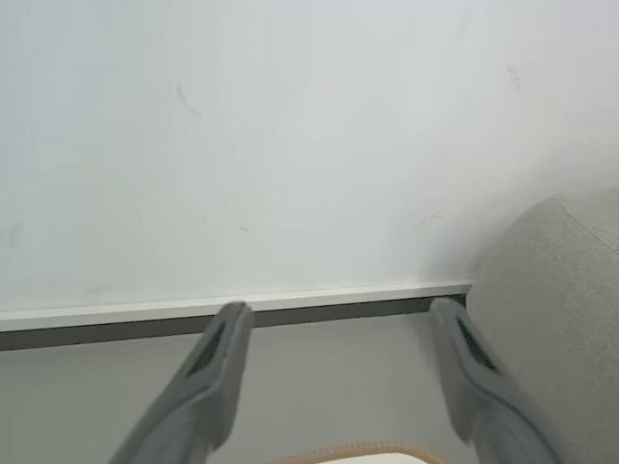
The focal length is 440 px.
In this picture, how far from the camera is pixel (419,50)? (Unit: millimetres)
552 millimetres
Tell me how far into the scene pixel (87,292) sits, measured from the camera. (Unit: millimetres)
625 millimetres
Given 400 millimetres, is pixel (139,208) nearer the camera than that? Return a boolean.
false
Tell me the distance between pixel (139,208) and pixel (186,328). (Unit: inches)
8.8 inches
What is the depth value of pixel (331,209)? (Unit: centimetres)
65.4 centimetres
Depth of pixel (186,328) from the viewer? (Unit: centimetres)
70.1 centimetres
